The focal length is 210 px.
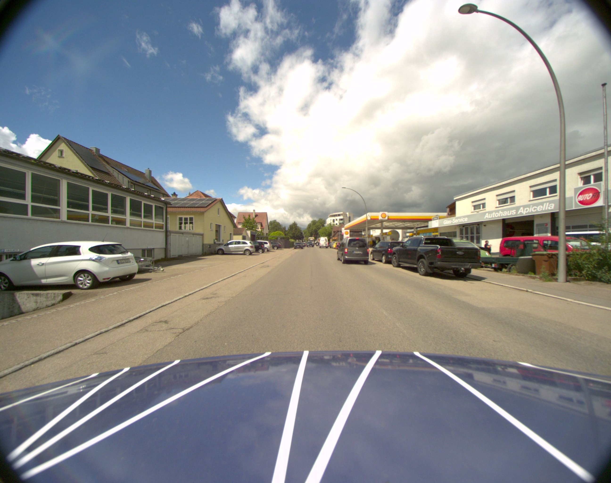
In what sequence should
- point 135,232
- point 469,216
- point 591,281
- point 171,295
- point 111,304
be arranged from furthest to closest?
1. point 469,216
2. point 135,232
3. point 591,281
4. point 171,295
5. point 111,304

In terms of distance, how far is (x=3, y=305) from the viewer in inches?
236

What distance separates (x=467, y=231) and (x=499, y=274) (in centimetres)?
2074

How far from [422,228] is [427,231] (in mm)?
5850

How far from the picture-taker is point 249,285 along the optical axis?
843 centimetres

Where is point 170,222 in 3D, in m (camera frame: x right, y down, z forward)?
(-13.76, -2.17, 21.60)

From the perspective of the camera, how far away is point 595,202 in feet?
44.6

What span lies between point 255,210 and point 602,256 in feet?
213

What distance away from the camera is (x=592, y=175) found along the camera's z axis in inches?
566

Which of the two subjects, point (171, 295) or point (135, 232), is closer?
point (171, 295)

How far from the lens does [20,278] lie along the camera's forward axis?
6677mm

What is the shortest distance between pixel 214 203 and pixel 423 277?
2193cm

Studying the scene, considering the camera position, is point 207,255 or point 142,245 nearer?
point 142,245

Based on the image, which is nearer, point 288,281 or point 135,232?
point 288,281

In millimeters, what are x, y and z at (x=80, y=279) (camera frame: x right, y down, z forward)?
(-7081, 1117, 6699)

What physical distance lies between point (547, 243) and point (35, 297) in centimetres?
2185

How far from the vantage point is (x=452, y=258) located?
27.9 feet

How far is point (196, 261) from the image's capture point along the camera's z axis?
54.8 feet

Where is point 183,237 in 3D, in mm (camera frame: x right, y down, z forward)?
(-10525, -514, 18278)

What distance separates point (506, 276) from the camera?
9878 mm

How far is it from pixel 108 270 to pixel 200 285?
9.29ft

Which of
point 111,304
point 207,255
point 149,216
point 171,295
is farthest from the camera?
point 207,255

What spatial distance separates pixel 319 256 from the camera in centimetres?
2344
